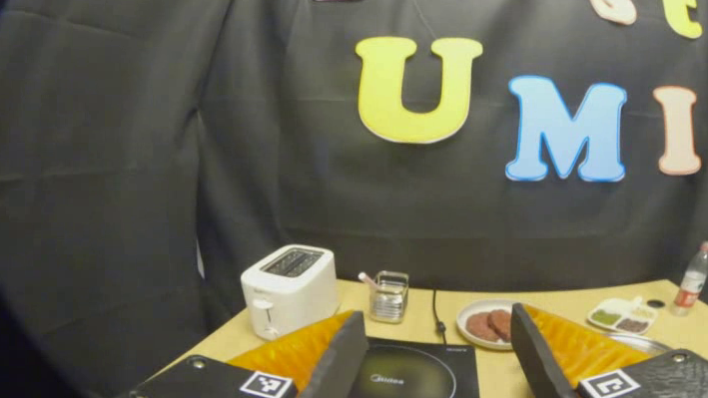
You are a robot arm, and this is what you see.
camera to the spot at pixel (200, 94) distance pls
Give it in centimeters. about 93.9 centimeters
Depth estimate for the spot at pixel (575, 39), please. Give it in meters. about 0.668 meters
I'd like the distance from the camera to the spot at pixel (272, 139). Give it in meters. about 0.943 meters
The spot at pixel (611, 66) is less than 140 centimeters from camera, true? yes
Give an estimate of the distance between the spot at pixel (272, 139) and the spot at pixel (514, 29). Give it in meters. about 0.823 meters
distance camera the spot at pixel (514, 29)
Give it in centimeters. about 71.5 centimeters
